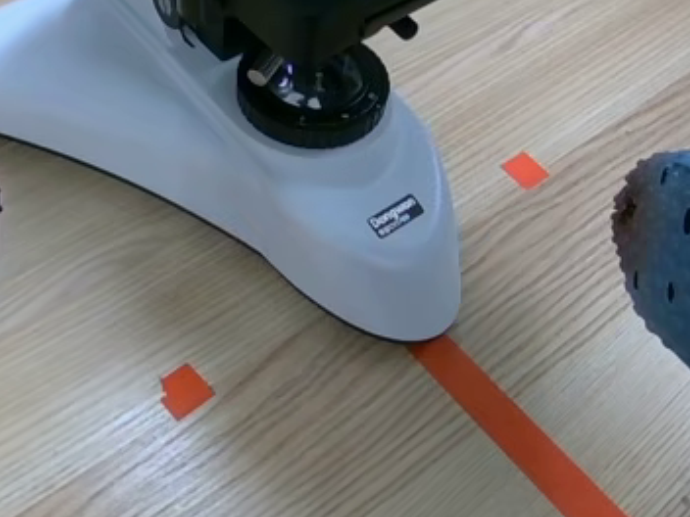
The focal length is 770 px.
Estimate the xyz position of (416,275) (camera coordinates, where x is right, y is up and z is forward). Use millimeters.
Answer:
(28, -6, 325)

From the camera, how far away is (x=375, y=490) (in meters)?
0.32

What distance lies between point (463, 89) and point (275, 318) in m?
0.19

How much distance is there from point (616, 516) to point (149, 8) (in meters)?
0.28

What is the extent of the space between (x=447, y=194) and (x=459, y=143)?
0.10 m

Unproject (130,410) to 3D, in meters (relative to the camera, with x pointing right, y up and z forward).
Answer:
(-0.090, -0.063, 0.319)

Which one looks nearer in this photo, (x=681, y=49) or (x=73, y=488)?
(x=73, y=488)

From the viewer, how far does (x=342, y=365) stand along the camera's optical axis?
34.4 cm

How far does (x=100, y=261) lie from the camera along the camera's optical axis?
14.04 inches

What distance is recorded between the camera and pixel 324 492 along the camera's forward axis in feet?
1.02

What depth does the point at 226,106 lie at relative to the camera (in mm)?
317

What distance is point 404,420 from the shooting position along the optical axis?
334 mm

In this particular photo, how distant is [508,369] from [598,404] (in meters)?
0.04

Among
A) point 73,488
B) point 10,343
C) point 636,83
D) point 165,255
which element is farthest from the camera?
point 636,83

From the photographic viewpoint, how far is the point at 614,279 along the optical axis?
15.32 inches

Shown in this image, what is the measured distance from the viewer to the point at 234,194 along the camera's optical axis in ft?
1.09

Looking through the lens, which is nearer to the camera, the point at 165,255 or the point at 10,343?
the point at 10,343

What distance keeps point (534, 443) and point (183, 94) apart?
209 mm

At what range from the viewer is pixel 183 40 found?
319 mm

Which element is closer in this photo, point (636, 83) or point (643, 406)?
point (643, 406)

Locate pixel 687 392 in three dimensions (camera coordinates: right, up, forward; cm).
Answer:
(14.7, -5.7, 36.0)

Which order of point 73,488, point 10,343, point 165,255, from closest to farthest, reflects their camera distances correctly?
point 73,488 → point 10,343 → point 165,255

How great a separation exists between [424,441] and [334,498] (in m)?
0.04
